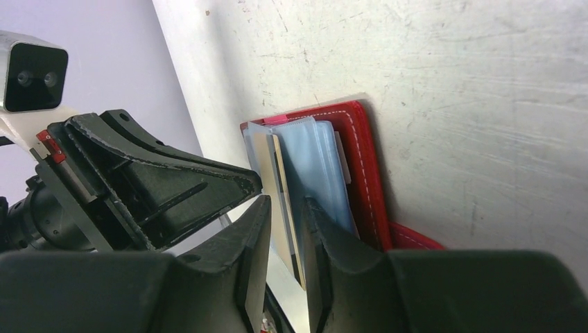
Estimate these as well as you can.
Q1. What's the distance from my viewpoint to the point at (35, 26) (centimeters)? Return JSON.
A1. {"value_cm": 50.9}

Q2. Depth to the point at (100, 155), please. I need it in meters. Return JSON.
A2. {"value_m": 0.187}

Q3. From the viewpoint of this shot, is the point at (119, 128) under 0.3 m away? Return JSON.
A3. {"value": true}

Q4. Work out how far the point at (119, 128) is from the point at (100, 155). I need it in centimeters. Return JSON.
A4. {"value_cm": 2.6}

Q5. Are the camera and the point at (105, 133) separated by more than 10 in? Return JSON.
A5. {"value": false}

